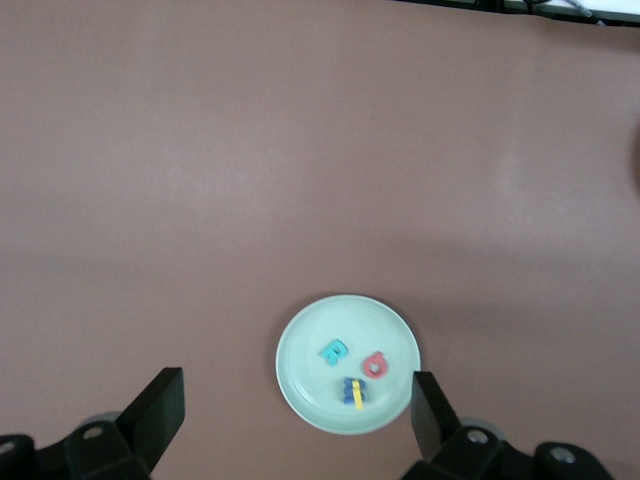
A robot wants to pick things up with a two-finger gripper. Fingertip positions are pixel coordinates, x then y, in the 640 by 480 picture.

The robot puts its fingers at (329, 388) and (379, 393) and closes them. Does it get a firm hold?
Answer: Yes

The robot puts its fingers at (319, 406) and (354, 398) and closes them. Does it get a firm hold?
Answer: No

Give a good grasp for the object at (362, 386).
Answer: [[336, 390], [372, 391]]

